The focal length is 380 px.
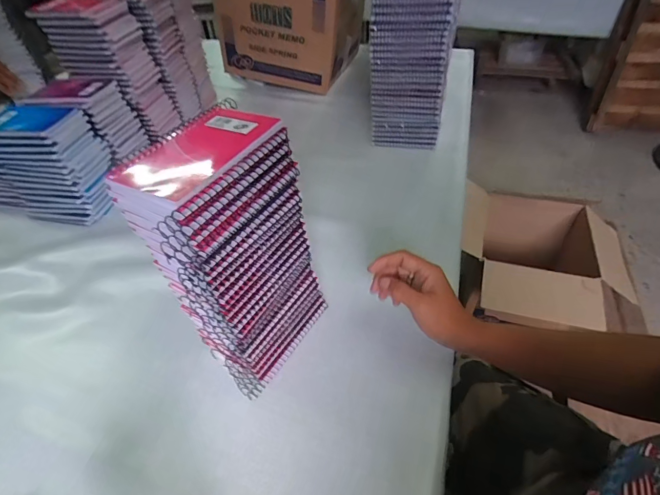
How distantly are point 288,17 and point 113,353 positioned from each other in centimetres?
77.6

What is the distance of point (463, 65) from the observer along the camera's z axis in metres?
1.082

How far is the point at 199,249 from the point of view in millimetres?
286

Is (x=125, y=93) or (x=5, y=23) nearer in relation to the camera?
(x=125, y=93)

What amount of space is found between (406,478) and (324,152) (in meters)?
0.583

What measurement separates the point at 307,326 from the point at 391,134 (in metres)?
0.455

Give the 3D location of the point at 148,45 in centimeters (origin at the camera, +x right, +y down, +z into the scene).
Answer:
(-35.0, -39.1, 73.1)

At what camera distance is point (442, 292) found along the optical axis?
1.276 feet

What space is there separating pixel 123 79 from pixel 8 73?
0.463 metres

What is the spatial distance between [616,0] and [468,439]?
241.0 centimetres

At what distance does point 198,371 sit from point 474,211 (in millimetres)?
1004

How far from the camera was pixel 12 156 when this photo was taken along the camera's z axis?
60.6 cm

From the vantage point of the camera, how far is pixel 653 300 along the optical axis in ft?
4.710

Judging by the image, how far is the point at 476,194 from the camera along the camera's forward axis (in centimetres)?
117.3

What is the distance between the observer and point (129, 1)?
670 mm

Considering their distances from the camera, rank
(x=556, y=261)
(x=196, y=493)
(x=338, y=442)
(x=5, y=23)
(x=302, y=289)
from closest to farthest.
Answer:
(x=196, y=493)
(x=338, y=442)
(x=302, y=289)
(x=5, y=23)
(x=556, y=261)

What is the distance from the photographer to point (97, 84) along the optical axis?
2.245 feet

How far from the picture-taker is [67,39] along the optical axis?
2.145ft

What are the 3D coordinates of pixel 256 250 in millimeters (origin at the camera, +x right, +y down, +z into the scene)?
(-70, 3, 359)

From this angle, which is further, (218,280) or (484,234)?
(484,234)

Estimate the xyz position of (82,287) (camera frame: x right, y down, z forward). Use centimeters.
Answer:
(-36.9, 5.9, 56.5)

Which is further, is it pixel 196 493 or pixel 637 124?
pixel 637 124

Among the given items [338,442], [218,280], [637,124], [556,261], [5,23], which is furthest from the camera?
[637,124]
